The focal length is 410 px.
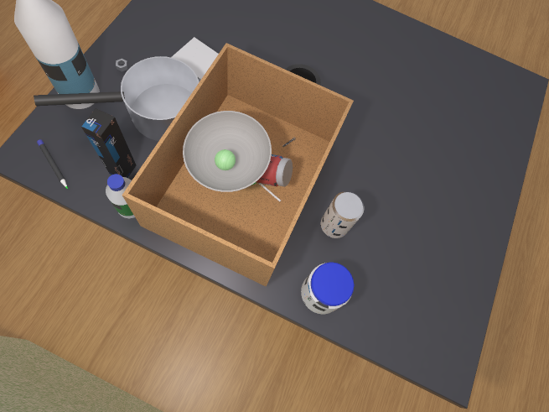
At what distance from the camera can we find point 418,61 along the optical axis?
1149 mm

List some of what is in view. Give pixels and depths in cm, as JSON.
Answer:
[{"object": "pot", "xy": [143, 93], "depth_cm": 101.1}, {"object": "bowl", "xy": [233, 139], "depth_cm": 88.0}, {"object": "ball", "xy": [225, 159], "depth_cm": 82.3}, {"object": "box", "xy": [109, 143], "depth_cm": 78.5}]

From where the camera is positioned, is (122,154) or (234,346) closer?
(122,154)

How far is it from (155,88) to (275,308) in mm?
605

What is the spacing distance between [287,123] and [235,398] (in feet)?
3.31

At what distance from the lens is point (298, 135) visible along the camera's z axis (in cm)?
101.5

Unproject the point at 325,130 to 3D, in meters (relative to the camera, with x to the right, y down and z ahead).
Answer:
(0.123, -0.181, 0.985)

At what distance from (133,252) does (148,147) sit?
77.2cm

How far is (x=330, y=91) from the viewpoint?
867 mm

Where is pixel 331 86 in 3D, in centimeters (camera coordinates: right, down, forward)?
(15.1, -31.4, 108.4)

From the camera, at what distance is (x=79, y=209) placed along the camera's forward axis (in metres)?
0.89

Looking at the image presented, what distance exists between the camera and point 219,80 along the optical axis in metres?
0.93

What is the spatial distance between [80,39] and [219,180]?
1558 millimetres

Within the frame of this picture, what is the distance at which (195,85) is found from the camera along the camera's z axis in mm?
969

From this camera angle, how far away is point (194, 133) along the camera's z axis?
85.1 cm

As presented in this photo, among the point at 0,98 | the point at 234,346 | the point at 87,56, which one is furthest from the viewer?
the point at 0,98

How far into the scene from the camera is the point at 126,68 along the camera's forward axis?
1032 millimetres
